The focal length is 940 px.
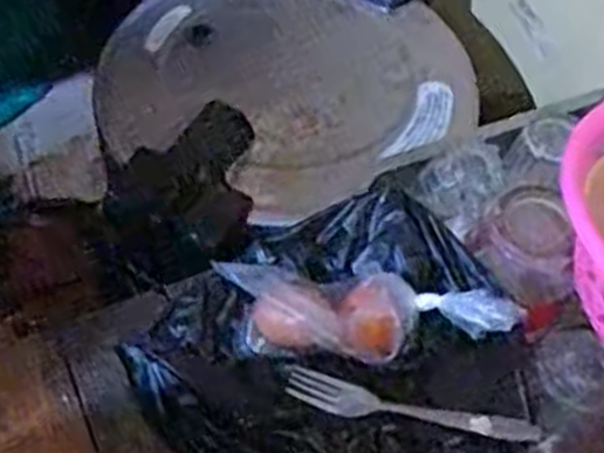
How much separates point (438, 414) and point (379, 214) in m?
0.154

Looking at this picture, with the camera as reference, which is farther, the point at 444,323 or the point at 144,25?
the point at 144,25

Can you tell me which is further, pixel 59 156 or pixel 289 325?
pixel 59 156

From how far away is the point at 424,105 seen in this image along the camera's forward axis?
2.945 ft

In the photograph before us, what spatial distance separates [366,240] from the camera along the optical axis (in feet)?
2.256

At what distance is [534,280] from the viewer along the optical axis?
0.641 meters

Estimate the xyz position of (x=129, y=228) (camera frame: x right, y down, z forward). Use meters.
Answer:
(-0.159, 0.002, 0.860)

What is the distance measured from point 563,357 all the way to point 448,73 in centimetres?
38.0

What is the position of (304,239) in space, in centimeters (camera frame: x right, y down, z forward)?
(0.2, 1.0, 69.6)

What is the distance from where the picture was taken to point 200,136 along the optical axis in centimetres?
84.6

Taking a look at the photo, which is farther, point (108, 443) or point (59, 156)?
point (59, 156)

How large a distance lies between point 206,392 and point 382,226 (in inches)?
6.86

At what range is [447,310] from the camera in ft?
2.052

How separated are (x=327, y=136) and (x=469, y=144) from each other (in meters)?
0.209

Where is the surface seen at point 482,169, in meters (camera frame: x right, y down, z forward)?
(0.132, -0.042, 0.693)

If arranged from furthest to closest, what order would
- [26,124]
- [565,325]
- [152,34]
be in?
1. [26,124]
2. [152,34]
3. [565,325]

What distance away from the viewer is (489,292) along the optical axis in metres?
0.621

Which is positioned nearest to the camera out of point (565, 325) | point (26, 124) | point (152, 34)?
point (565, 325)

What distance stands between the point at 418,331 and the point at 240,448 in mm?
143

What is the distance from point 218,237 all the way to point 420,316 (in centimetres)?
27.3

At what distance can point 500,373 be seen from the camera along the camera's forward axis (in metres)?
0.612

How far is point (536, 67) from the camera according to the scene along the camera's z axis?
1.018 m

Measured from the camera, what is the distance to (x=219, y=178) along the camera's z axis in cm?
84.2
